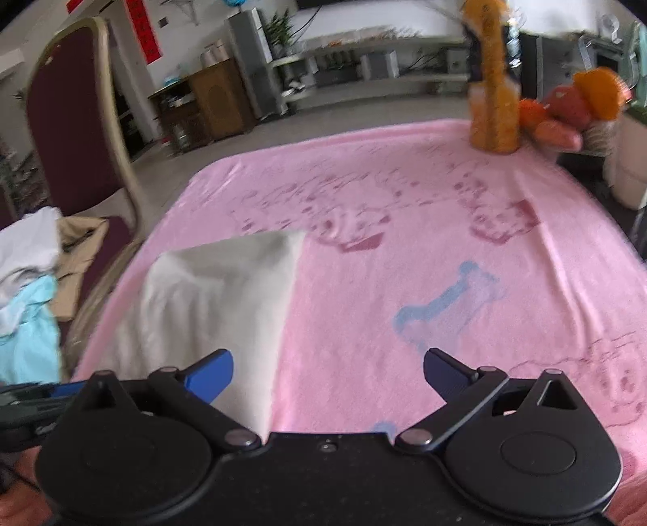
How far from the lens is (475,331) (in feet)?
0.72

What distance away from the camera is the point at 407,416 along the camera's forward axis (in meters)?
0.19

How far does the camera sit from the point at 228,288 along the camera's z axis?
0.27 meters

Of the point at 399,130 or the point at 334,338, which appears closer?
the point at 334,338

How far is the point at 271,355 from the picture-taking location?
22.2 cm

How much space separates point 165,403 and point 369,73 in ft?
7.45

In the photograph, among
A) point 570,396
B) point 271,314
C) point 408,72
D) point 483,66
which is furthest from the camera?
point 408,72

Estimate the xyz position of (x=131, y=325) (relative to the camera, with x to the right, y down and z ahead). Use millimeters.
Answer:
(-205, 46, 261)

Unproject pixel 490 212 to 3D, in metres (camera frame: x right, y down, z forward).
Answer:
(0.186, -0.078, 0.311)

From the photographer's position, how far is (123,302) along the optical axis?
35.2 centimetres

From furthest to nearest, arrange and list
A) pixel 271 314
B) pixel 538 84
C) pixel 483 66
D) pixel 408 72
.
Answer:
pixel 408 72
pixel 538 84
pixel 483 66
pixel 271 314

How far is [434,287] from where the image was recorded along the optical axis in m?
0.26

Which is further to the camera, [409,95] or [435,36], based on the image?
[409,95]

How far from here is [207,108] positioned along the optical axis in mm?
1892

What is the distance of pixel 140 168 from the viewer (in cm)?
245.6

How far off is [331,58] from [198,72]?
0.99 m

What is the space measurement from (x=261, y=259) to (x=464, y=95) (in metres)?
2.26

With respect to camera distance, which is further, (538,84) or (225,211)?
(538,84)

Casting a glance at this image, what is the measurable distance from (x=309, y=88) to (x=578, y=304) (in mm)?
2317

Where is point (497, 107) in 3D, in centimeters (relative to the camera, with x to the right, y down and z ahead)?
(24.9, -25.7, 34.4)

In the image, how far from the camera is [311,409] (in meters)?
0.21

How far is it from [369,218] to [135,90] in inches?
147.38

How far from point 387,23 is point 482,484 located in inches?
96.18
